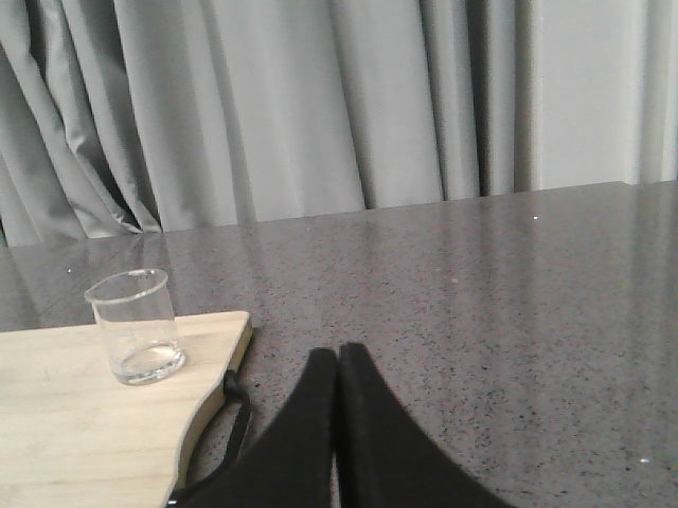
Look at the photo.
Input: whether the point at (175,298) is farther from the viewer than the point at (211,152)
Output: no
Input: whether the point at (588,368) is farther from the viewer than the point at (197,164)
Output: no
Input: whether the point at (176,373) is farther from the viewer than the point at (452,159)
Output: no
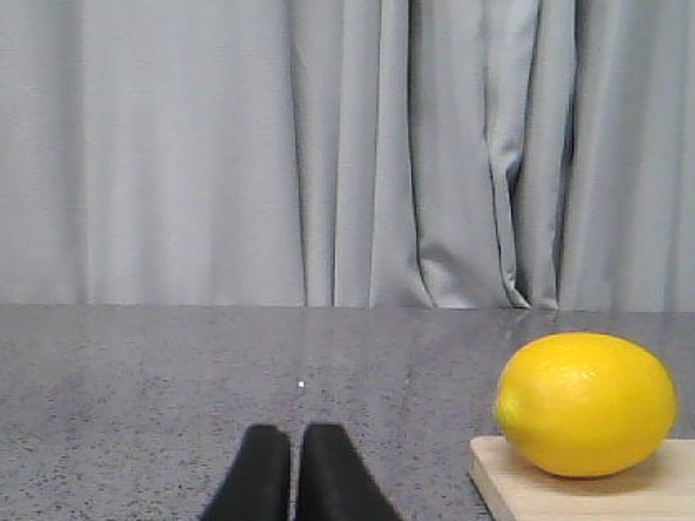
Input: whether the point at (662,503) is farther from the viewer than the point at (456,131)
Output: no
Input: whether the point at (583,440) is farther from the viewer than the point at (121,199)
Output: no
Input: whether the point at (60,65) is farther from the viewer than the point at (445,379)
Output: yes
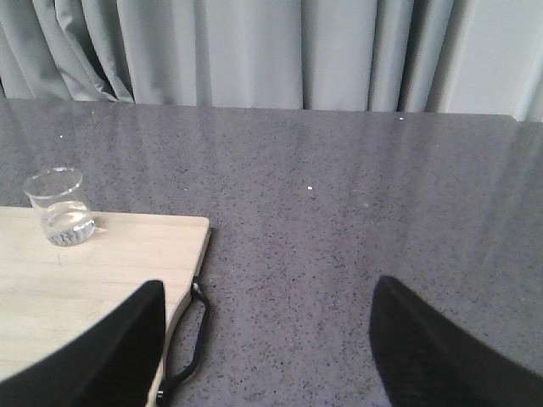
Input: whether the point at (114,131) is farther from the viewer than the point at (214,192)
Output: yes
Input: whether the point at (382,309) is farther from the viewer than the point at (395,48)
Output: no
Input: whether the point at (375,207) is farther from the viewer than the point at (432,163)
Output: no
